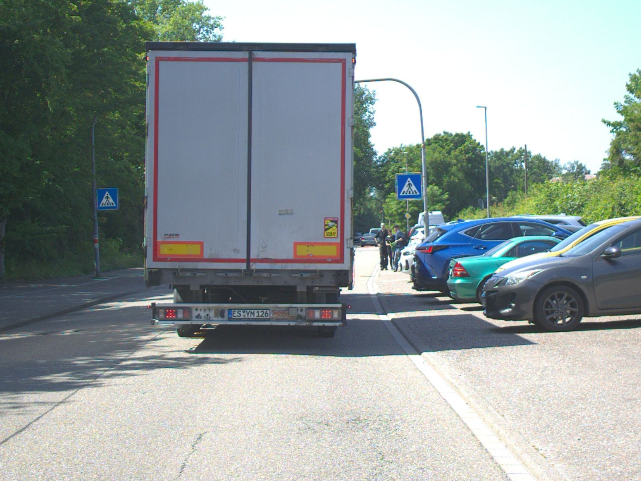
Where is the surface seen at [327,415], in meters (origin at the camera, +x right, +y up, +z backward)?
(0.06, -1.46, -11.86)

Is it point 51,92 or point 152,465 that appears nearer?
point 152,465

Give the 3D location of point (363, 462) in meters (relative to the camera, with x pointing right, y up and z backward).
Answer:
(0.29, -1.48, -9.50)

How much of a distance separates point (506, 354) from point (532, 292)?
1800mm

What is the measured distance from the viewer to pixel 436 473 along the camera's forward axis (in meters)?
8.95

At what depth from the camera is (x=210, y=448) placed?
33.2 ft

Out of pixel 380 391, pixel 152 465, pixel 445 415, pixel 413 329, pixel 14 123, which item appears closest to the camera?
pixel 152 465

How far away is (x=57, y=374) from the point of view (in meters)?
16.3

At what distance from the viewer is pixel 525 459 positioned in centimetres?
934

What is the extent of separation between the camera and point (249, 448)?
33.2 feet

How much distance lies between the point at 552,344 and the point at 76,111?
30567 millimetres

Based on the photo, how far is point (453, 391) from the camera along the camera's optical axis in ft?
45.0

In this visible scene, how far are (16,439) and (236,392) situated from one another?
316cm

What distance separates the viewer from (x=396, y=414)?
39.1 feet

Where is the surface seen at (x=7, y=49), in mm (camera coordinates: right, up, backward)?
(-8775, 5317, -39663)

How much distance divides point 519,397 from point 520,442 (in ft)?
8.74

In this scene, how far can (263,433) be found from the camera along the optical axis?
11013mm

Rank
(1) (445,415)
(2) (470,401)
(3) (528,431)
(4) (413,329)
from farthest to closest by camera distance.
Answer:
(4) (413,329) → (2) (470,401) → (1) (445,415) → (3) (528,431)

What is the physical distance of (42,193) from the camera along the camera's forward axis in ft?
154

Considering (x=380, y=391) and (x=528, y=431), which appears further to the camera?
(x=380, y=391)

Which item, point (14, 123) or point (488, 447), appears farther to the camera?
point (14, 123)

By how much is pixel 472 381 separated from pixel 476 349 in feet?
13.2

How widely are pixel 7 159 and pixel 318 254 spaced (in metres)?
26.1
